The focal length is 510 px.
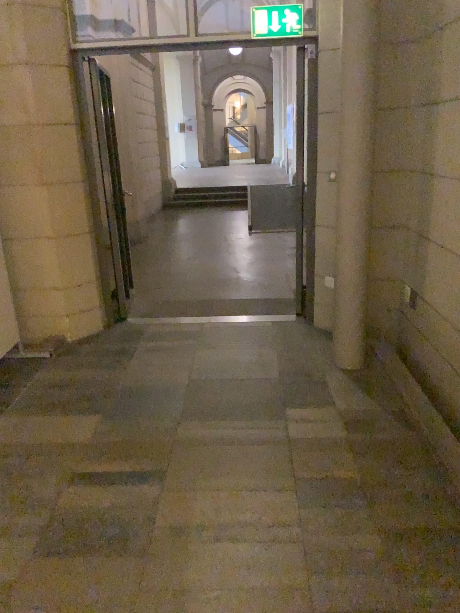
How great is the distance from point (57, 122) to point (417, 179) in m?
2.53

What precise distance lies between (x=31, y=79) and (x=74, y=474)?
270 centimetres

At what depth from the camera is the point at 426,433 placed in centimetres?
258

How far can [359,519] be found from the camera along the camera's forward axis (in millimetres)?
2074

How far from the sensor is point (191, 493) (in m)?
2.27

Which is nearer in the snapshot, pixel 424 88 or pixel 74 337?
pixel 424 88

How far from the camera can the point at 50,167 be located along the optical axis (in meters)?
3.72

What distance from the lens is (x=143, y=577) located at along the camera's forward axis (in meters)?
1.84

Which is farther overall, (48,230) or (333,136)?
(48,230)

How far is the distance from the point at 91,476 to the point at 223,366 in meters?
1.33

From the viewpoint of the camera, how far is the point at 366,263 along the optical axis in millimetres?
3877

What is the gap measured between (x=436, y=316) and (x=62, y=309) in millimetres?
2724

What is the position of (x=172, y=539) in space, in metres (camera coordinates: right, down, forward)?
(-0.22, 0.94, 2.01)

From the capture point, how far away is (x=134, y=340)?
159 inches

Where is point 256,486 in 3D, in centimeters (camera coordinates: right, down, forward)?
(12, 84, 230)

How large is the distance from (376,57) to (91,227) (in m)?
2.42

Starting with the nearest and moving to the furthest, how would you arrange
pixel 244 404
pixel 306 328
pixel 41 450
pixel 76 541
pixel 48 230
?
1. pixel 76 541
2. pixel 41 450
3. pixel 244 404
4. pixel 48 230
5. pixel 306 328

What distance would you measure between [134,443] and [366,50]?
249 centimetres

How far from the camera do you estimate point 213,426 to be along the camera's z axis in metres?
2.80

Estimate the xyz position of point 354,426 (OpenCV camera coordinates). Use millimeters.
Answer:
(675, 680, 2742)

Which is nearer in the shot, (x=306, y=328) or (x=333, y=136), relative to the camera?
(x=333, y=136)

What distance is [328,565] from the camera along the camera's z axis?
1857 mm

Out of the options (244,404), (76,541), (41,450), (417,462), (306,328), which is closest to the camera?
(76,541)
